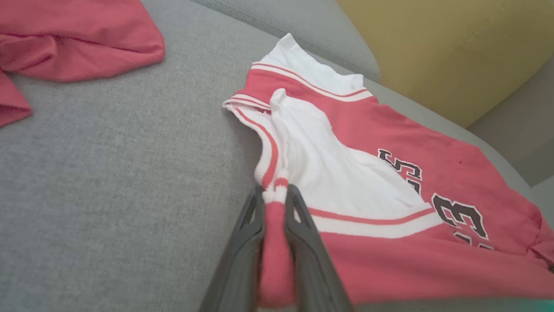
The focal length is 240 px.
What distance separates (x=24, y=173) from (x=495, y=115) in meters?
1.011

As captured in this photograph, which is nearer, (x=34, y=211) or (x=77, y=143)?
(x=34, y=211)

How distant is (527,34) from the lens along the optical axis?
549 millimetres

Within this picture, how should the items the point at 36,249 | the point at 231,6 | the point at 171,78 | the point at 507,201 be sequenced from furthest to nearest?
1. the point at 231,6
2. the point at 507,201
3. the point at 171,78
4. the point at 36,249

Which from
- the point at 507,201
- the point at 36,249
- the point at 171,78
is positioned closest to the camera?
the point at 36,249

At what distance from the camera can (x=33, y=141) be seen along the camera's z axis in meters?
0.129

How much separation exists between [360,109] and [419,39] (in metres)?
0.532

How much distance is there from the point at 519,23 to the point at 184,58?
72.9cm

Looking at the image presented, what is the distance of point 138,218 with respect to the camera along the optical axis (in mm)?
130

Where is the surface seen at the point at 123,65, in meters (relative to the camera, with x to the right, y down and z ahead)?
(-0.115, -0.068, 0.181)

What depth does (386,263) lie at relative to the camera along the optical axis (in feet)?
0.437

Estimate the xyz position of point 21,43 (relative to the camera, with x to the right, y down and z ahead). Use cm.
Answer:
(-15.7, -6.9, 14.2)

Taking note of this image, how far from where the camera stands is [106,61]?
174mm

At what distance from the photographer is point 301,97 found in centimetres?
25.3

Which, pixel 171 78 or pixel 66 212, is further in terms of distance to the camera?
pixel 171 78

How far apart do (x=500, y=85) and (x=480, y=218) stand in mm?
601

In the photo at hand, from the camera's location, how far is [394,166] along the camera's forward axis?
0.818 feet

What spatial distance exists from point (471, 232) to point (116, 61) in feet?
1.167

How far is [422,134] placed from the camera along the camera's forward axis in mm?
319

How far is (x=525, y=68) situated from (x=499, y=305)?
0.688 metres

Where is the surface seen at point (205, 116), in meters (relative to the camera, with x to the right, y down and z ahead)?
(-0.056, -0.031, 0.193)

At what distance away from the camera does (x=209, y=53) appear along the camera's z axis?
0.834 feet

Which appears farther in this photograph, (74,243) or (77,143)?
(77,143)
